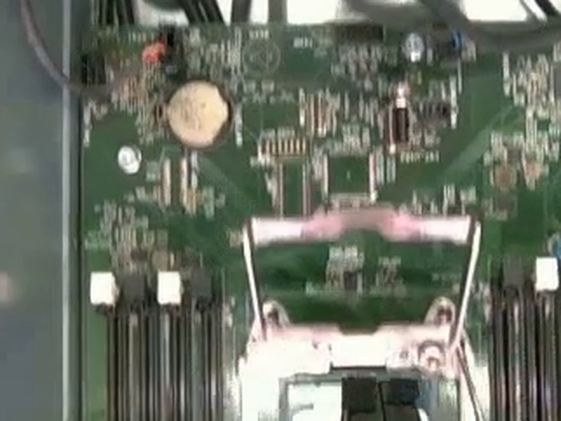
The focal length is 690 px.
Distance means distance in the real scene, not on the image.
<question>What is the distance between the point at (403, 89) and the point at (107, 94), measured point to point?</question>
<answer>Approximately 9.7 cm.</answer>
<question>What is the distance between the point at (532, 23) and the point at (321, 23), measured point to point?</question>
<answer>Approximately 7.0 cm.</answer>
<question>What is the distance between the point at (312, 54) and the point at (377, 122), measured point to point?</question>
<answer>Approximately 3.1 cm.</answer>
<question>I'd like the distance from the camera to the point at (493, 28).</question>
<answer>Approximately 22.1 cm.</answer>
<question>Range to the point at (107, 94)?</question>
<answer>Approximately 23.1 cm.</answer>
